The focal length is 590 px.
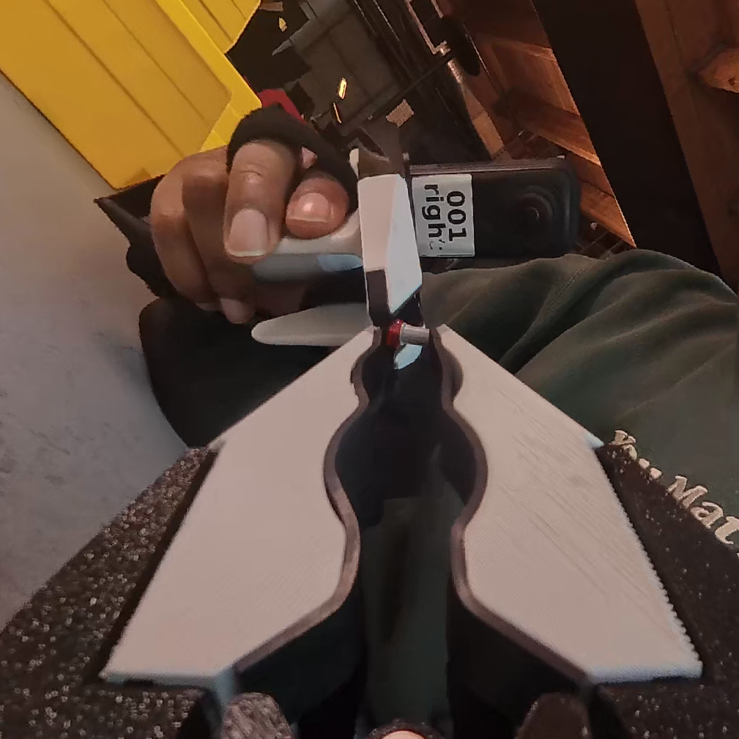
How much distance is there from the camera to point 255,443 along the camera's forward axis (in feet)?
0.321

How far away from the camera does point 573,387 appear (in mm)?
332

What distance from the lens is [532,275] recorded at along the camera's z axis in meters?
0.409

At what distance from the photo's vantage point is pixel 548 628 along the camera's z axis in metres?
0.065

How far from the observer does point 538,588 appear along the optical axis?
70 millimetres

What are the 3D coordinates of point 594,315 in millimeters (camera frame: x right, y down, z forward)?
(149, -33, 370)

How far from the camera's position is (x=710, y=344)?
0.319 meters

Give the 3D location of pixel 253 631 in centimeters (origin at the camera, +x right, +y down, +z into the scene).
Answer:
(-1.3, 3.0, 6.7)

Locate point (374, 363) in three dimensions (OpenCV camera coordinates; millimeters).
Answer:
(3, 0, 123)

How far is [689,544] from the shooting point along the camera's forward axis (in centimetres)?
7.4

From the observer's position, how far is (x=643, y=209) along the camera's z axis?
4502 mm

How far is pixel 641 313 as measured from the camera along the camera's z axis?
36.1 cm

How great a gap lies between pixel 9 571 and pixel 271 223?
0.119 m
